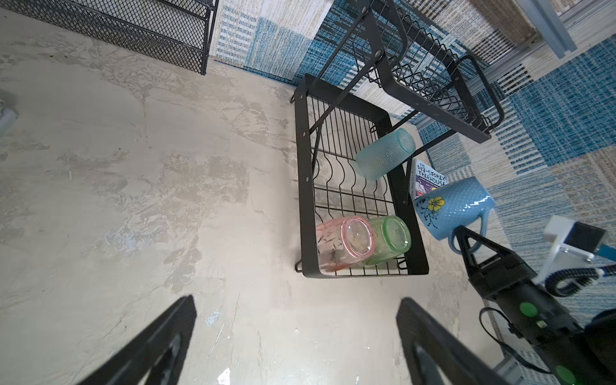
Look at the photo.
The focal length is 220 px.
[INFO] the green tumbler depth along approach from the fingertips: 230 mm
[INFO] the blue mug fingertip range: 384 mm
[INFO] the green tumbler left or right of hand: right
